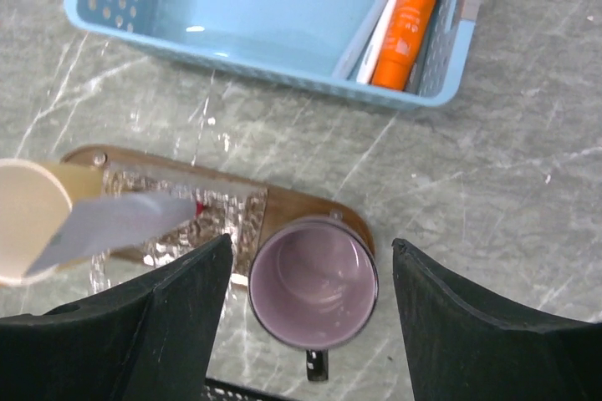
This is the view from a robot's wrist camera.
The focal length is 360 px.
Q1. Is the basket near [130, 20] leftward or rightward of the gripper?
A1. Pretty sure it's left.

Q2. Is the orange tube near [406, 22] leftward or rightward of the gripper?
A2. Pretty sure it's right.

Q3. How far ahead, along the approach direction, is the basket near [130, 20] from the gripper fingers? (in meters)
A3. Roughly 0.247m ahead of the tips.

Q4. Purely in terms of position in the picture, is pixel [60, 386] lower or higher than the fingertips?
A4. In the picture, pixel [60, 386] appears lower than the fingertips.

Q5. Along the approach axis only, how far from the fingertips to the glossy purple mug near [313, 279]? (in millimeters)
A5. I'd say 73mm.

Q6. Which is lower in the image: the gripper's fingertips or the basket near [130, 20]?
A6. The gripper's fingertips are lower in the image.

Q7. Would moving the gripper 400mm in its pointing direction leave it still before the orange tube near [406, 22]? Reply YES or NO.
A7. NO

